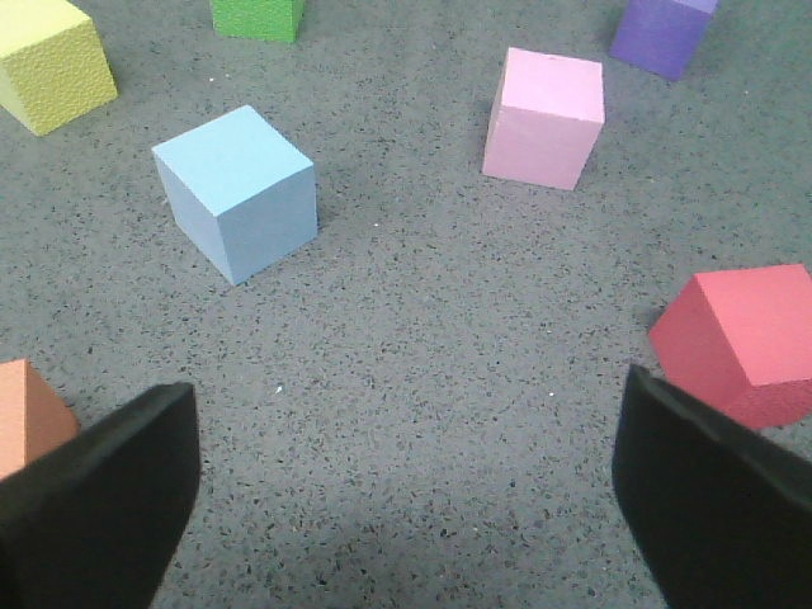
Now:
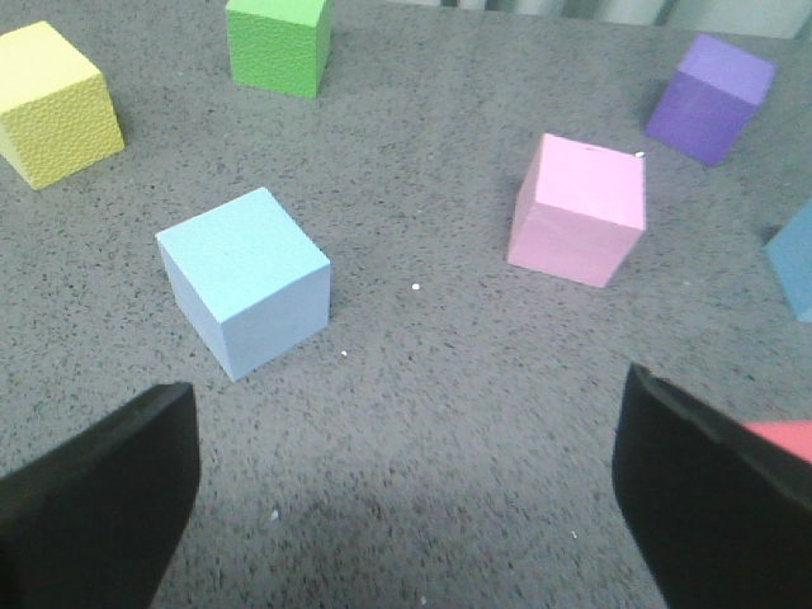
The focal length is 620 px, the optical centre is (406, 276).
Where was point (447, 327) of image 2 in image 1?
[428, 232]
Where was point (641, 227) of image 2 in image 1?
[602, 121]
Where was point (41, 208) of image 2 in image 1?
[45, 152]
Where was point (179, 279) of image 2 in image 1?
[176, 185]
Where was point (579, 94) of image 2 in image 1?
[544, 25]
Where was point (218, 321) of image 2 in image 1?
[214, 215]
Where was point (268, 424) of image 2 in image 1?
[268, 318]
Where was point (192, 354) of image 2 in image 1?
[194, 266]
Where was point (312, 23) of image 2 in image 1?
out of view
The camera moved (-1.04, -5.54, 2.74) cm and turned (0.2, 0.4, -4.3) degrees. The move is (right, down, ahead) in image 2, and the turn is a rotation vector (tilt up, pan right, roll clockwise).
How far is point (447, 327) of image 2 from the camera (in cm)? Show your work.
Match in image 1: (428, 232)
Lens distortion: small
Corrected for the turn = (428, 232) rotated by (-0.2, -0.4, 4.3) degrees = (427, 236)
Disparity in y = 236 − 327 = -91 px
Pixels from centre = 236 − 276 = -40 px
Depth = (focal length × move down − pixels from centre × move ahead) / disparity = (620 × (-5.54) − (-40) × 2.74) / (-91) = (-3434.8 − (-109.6)) / (-91) = -3325.2 / (-91) = 36.5 cm
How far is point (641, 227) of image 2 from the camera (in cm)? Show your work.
Match in image 1: (602, 121)
Lens distortion: small
Corrected for the turn = (602, 121) rotated by (-0.2, -0.4, 4.3) degrees = (608, 139)
Disparity in y = 139 − 227 = -88 px
Pixels from centre = 139 − 276 = -137 px
Depth = (focal length × move down − pixels from centre × move ahead) / disparity = (620 × (-5.54) − (-137) × 2.74) / (-88) = (-3434.8 − (-375.38)) / (-88) = -3059.42 / (-88) = 34.8 cm
